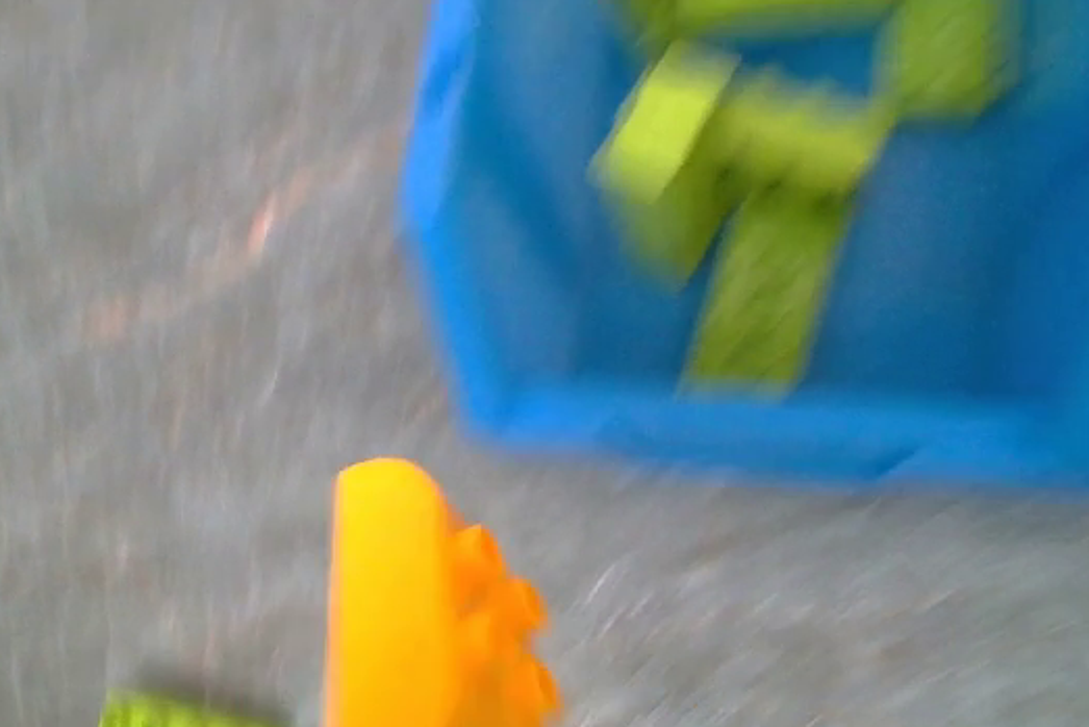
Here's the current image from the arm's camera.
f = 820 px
| Distance (the green brick at <661, 165>, the blue bin at <998, 346>) (inches) | 4 |
| the olive-green lego at <786, 236> length estimate (inches) | 2 |
